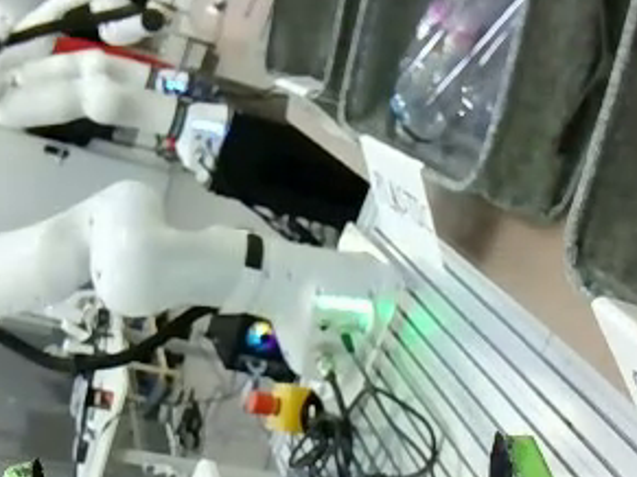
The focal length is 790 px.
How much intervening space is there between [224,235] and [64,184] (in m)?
4.120

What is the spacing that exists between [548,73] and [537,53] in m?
0.016

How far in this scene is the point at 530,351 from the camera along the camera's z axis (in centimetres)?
75.3

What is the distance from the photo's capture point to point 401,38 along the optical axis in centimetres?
73.6

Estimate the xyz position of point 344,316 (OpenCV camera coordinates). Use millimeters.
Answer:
(35, 101, 1035)

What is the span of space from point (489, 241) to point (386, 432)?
15.61 inches

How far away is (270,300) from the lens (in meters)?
1.029

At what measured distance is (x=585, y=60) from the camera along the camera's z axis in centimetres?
51.1

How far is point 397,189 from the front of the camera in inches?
25.94

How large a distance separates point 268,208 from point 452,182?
1.496m

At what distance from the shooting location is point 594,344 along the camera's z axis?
490 mm

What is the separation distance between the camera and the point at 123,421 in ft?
7.300

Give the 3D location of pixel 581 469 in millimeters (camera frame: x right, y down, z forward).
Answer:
(226, 193, 632)

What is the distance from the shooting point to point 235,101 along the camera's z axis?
2.086 metres

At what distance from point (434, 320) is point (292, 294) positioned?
204 millimetres

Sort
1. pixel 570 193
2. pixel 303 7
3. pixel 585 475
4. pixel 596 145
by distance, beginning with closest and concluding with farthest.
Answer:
pixel 596 145
pixel 570 193
pixel 585 475
pixel 303 7

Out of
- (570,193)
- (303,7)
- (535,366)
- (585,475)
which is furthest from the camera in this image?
(303,7)

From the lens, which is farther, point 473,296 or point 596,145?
point 473,296

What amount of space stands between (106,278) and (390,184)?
1.353 ft

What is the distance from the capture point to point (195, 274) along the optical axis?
970mm

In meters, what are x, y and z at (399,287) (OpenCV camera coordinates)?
(0.104, 0.062, 1.015)

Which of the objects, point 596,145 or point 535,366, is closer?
point 596,145
